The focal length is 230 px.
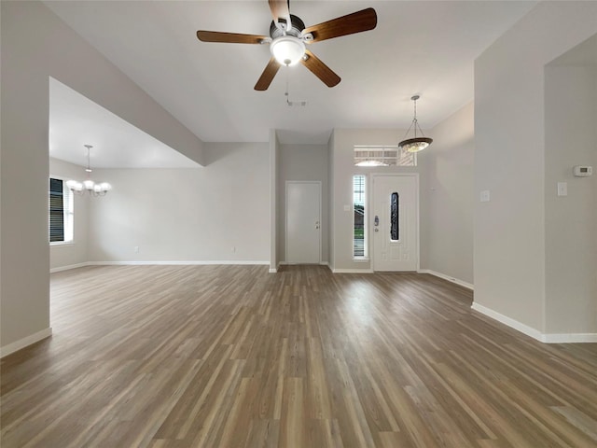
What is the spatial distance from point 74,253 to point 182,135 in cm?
426

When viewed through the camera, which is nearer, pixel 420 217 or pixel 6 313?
pixel 6 313

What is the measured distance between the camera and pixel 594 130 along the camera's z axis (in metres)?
2.11

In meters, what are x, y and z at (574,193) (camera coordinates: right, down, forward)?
(2.55, -0.28, 2.11)

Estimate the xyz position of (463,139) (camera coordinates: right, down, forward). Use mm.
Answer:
(2953, -1514, 4090)

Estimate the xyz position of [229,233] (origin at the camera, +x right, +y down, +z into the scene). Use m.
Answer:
(-1.87, 0.27, 6.21)

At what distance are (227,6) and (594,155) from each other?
3.72 metres

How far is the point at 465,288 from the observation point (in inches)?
150

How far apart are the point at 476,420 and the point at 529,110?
8.98 feet

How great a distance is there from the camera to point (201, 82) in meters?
3.38

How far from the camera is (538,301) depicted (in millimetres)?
2150

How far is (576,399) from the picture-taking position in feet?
4.63

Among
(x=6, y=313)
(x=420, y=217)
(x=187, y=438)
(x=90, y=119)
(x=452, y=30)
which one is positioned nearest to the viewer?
(x=187, y=438)

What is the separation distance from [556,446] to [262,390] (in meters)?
1.53

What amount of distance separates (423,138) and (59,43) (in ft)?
15.8

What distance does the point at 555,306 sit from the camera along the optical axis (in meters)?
2.10

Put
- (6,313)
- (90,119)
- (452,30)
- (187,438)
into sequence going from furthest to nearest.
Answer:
(90,119) → (452,30) → (6,313) → (187,438)

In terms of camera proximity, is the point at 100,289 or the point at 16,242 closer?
the point at 16,242

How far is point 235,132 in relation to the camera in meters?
5.42

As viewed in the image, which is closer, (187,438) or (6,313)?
(187,438)

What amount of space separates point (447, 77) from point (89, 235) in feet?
28.5

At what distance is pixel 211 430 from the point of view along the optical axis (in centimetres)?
119

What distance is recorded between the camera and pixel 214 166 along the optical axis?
618 cm
